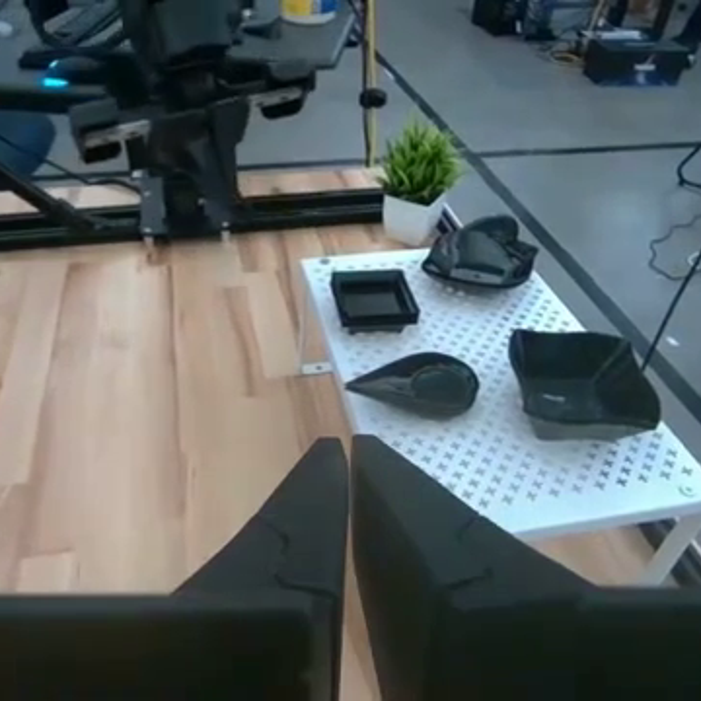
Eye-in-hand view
State the lateral offset of the white perforated stand seen at <559, 487> with respect to the gripper tips. [cm]
Answer:
Roughly 16 centimetres right for the white perforated stand seen at <559, 487>.
how far do I still have to push forward to be even with the white perforated stand seen at <559, 487>
[cm]
Answer:
It's 25 centimetres.
